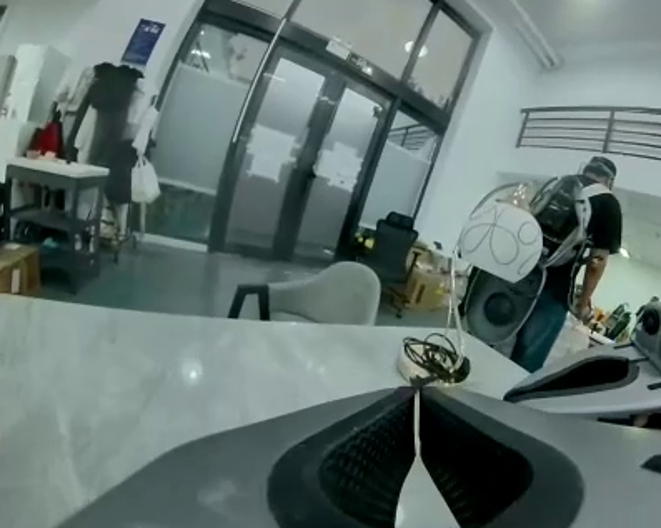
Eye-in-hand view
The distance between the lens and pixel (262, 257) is 3.22 m.
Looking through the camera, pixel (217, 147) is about 2.66 m away.
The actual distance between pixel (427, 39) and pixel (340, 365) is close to 4.31 m.
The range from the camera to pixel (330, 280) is 0.97 m.
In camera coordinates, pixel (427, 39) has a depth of 2.74 m.
